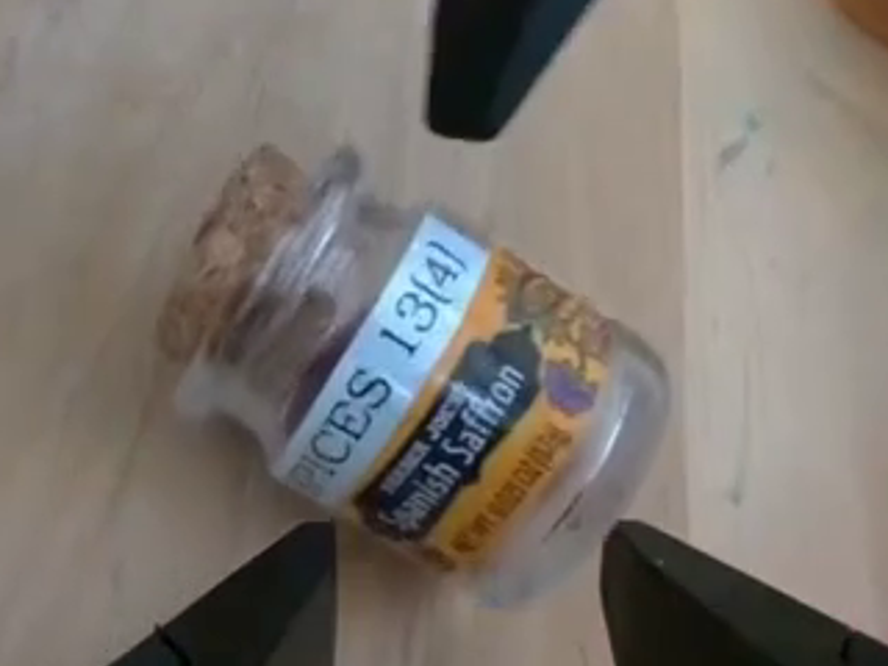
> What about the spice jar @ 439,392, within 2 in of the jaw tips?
yes
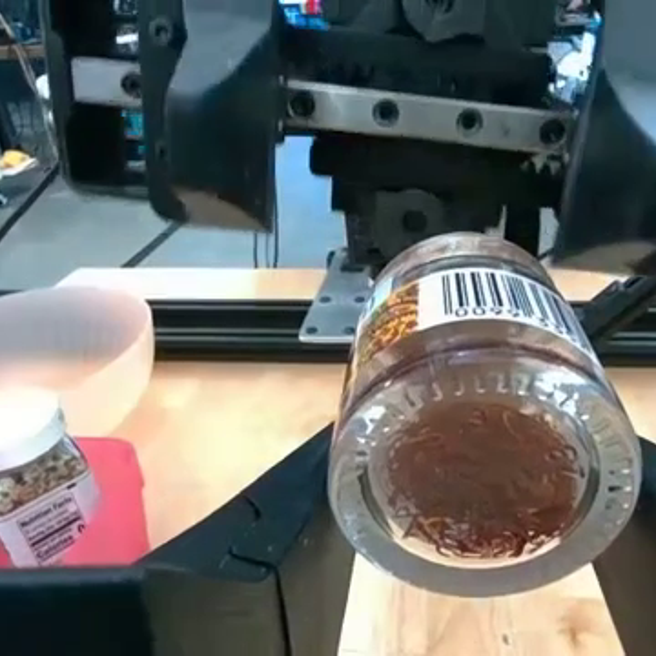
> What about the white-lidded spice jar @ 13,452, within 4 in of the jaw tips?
no
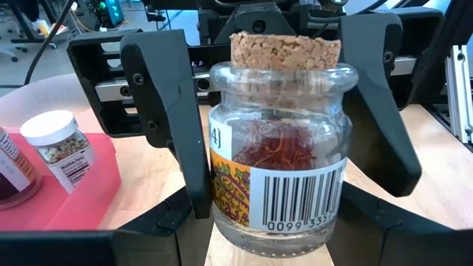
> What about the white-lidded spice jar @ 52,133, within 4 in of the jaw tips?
no
